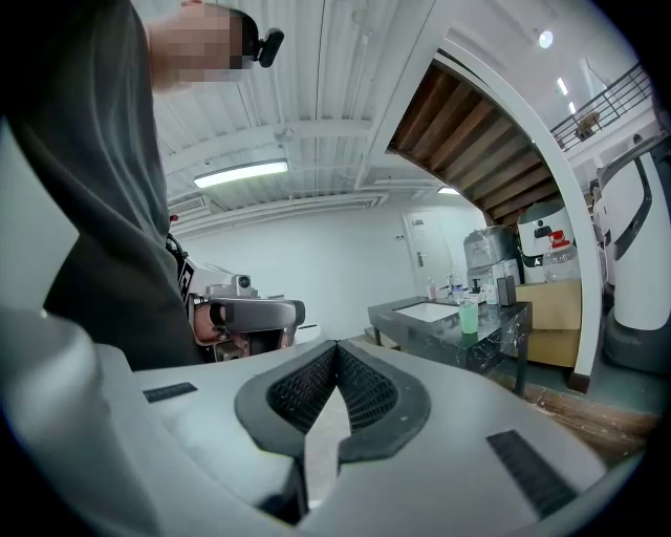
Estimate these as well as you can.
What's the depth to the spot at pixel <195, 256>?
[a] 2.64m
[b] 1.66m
a
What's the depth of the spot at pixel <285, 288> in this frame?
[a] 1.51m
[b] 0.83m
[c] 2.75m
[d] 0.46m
c
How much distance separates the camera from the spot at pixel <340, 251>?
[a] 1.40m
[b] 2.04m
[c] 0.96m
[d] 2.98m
d
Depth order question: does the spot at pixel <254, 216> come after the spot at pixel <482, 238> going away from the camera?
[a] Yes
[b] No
a
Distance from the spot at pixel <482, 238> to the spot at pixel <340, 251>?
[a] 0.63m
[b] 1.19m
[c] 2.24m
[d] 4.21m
c
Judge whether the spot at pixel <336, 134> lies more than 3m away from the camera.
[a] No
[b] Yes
a
